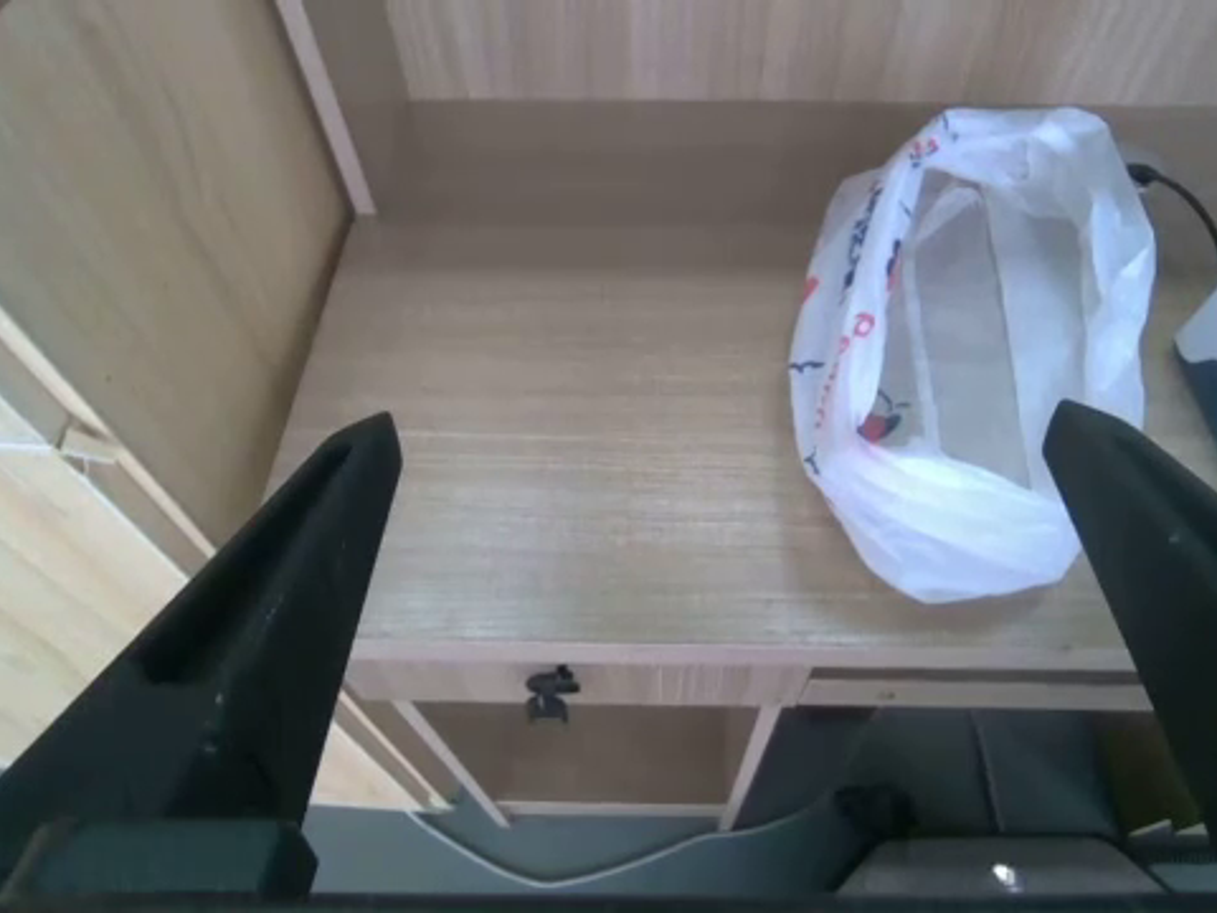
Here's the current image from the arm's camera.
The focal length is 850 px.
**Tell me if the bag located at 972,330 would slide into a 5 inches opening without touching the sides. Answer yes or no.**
no

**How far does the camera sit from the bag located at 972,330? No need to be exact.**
The depth is 55 centimetres.

